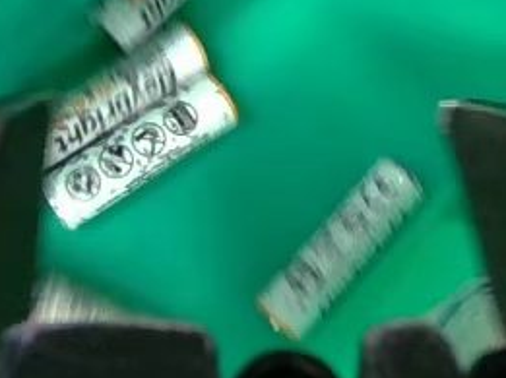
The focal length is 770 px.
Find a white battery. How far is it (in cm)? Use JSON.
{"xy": [382, 202], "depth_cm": 19.5}
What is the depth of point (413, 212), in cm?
19.8
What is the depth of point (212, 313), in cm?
19.5
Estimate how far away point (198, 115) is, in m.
0.20
